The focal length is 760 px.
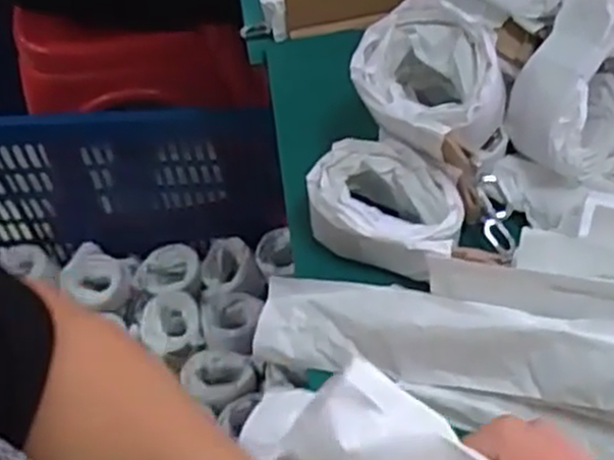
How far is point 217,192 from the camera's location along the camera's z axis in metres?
1.249

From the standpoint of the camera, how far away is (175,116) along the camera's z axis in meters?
1.094

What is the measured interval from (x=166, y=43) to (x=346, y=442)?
3.084 ft

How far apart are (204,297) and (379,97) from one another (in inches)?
33.34

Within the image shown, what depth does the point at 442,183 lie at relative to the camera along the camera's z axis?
50.1 cm

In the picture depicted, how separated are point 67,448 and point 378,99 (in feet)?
0.928

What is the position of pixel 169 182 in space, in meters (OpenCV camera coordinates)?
(-0.213, -0.078, 1.228)

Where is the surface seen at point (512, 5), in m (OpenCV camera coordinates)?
(0.152, -0.165, 0.533)

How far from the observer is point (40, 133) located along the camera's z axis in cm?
115.3

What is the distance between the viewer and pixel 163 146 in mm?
1148

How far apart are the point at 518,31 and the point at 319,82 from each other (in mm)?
202

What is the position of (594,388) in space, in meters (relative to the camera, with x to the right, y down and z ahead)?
(0.159, 0.087, 0.410)

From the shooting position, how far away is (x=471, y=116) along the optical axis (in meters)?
0.479

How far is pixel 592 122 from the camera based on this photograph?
52.9 centimetres

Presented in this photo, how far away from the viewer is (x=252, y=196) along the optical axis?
125.0cm

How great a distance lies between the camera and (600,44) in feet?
1.536

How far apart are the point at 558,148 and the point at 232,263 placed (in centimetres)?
87.3

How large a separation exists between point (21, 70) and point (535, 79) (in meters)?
0.913
